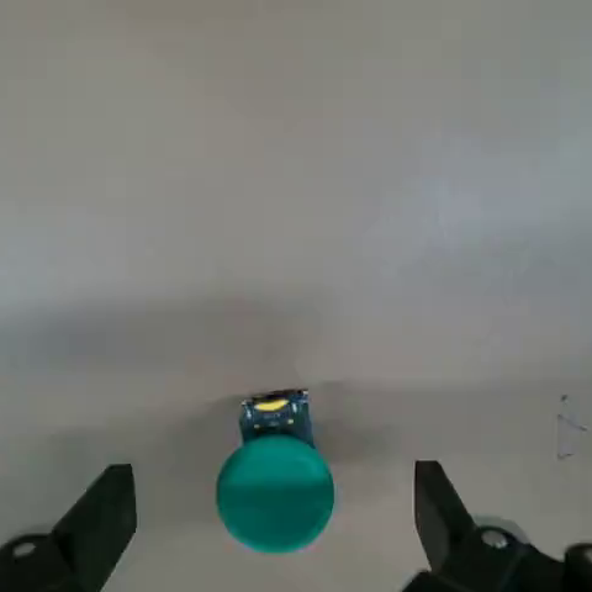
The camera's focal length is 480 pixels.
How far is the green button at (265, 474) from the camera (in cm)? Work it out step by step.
Actual size ≈ 3.7 cm
Edge pixels: (218, 482), (327, 464)
Size in the image = √((327 − 218)² + (482 − 464)²) = 110 px
Distance from the camera = focal length × actual size ÷ size in the image = 480 × 3.7 ÷ 110 = 16.1 cm
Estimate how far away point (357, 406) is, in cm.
22.7
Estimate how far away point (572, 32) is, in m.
0.219
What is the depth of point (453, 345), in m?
0.226
